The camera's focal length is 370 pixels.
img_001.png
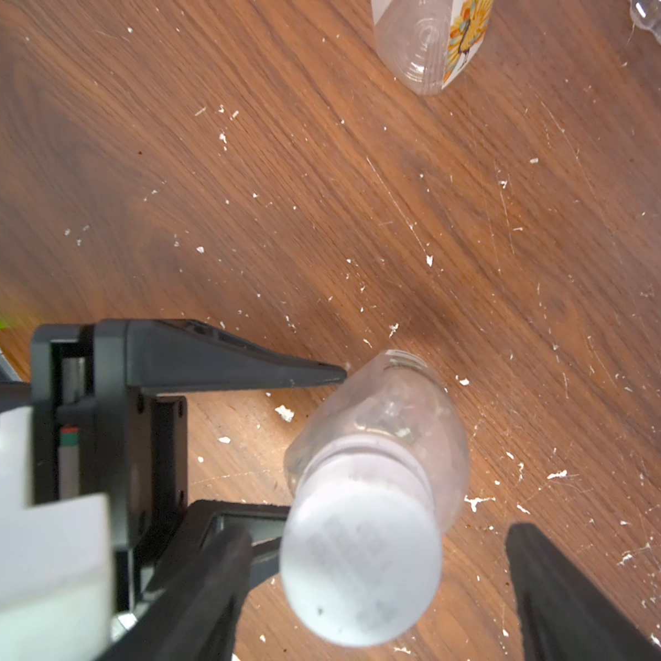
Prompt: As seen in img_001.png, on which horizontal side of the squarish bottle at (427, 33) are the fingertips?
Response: left

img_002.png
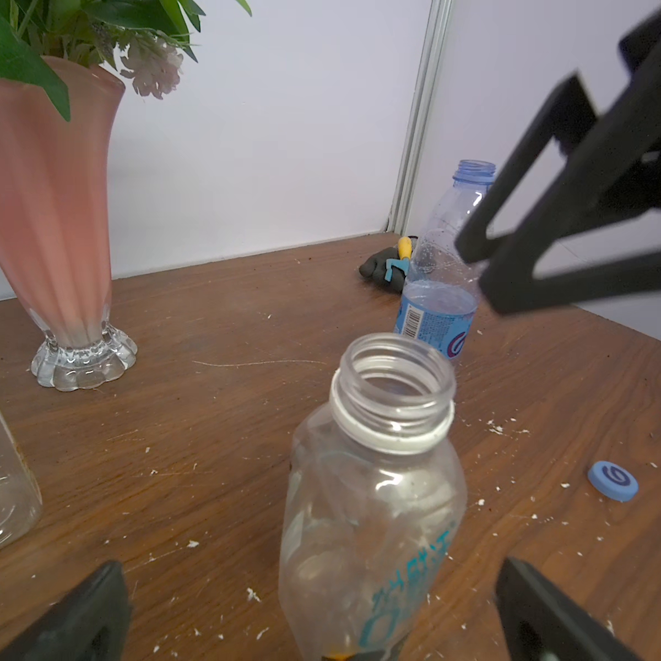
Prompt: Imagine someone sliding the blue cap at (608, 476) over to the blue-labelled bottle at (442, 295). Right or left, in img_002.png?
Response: left

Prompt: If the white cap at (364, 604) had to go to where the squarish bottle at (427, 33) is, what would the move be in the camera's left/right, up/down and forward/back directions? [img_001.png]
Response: 3.5 cm right, 21.4 cm up, 12.1 cm forward

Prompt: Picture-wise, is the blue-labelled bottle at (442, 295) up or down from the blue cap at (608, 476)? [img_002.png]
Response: up

